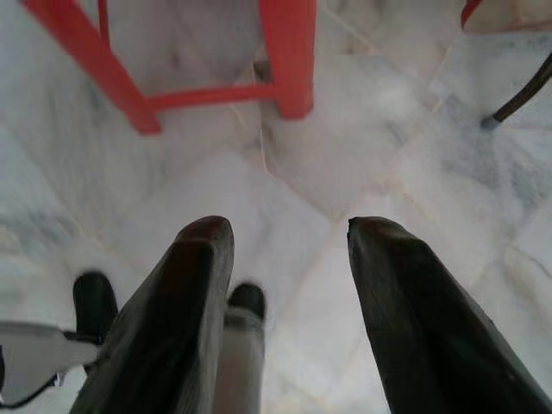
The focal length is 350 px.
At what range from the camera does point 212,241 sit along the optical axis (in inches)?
3.06

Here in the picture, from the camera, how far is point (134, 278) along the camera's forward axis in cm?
64.7

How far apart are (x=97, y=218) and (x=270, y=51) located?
18.00 inches

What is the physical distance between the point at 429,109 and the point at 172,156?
49.8 centimetres

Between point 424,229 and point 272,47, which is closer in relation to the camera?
point 272,47

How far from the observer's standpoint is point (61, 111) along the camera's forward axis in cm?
65.6

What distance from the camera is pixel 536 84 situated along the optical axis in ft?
1.786

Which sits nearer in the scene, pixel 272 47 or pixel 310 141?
pixel 272 47

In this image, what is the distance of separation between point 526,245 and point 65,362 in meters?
0.791

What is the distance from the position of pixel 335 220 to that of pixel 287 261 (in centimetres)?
11.8

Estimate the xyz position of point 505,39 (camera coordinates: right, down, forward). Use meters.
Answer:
(0.445, -0.315, 0.663)

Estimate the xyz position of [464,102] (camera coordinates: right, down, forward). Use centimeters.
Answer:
(36.3, -19.2, 65.9)

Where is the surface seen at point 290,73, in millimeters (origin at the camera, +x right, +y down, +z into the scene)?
(20, -176, 472)

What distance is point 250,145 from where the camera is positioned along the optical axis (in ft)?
2.148

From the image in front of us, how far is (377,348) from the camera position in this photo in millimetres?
79

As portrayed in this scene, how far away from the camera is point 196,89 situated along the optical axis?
25.82 inches

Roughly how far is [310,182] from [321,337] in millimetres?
289

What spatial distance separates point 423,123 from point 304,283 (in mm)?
379

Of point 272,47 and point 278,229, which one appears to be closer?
point 272,47

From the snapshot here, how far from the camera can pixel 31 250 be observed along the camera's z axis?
64.8cm

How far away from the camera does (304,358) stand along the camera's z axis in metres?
0.637
